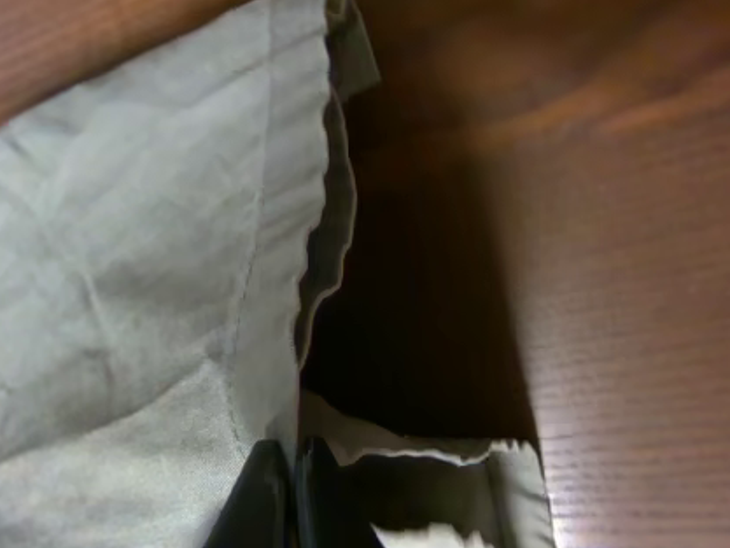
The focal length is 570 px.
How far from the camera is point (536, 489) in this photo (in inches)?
8.83

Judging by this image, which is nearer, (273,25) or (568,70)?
(568,70)

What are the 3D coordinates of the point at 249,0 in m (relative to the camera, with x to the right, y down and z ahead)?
(-0.047, -0.110, 0.223)

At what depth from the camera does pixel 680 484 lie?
8.31 inches

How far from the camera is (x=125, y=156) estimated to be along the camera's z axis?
0.25 m

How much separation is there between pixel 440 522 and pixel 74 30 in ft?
0.88

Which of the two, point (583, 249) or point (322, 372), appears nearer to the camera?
point (583, 249)

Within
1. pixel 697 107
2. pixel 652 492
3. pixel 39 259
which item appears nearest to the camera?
pixel 697 107

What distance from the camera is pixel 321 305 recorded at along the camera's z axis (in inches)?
9.26

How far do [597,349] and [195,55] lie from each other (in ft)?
0.63

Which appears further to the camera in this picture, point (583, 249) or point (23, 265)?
point (23, 265)

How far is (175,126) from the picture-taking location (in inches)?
9.40

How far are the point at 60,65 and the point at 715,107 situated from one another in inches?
10.36

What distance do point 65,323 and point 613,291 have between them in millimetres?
247

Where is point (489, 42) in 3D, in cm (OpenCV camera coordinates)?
(4.2, -8.0, 20.3)

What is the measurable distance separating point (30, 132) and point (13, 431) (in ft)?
0.54

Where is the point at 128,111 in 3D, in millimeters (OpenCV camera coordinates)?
(-105, -73, 241)

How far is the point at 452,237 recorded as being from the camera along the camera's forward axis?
218 mm

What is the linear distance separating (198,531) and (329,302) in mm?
130

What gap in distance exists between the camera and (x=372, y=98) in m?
0.22

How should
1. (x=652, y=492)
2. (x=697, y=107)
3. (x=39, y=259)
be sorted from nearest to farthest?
(x=697, y=107), (x=652, y=492), (x=39, y=259)

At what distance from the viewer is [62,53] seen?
251 millimetres

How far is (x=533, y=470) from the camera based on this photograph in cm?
22.3
